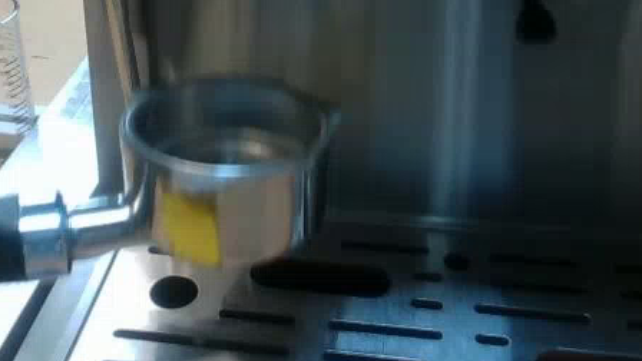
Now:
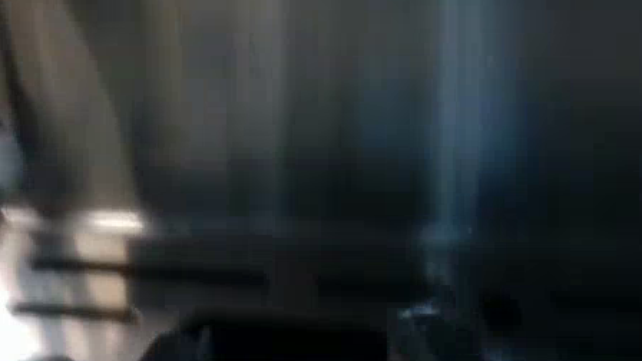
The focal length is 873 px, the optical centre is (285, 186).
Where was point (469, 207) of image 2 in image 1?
[440, 199]
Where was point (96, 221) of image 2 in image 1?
hidden
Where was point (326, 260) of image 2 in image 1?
[347, 230]
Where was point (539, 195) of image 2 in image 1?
[484, 192]
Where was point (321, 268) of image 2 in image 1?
[344, 235]
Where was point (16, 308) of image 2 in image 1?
[152, 250]
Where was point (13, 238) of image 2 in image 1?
hidden
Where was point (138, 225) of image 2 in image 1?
hidden
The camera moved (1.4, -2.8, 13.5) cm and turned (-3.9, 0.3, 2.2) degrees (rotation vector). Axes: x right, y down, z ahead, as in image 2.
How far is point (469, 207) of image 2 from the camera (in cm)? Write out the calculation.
Same point in image 1: (440, 199)
Lens distortion: small
Without the rotation = (440, 199) rotated by (3.9, -0.3, -2.2) degrees = (435, 134)
Disparity in y = 134 - 207 = -73 px
Pixels from centre = 134 - 186 = -52 px
Depth = (focal length * move down - pixels from centre * move ahead) / disparity = (873 * (-2.8) - (-52) * 13.5) / (-73) = (-2444.4 - (-702)) / (-73) = -1742.4 / (-73) = 23.9 cm
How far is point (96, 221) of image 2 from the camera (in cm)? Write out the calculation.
Same point in image 1: hidden, so can't triangulate
Depth ~ 25.1 cm
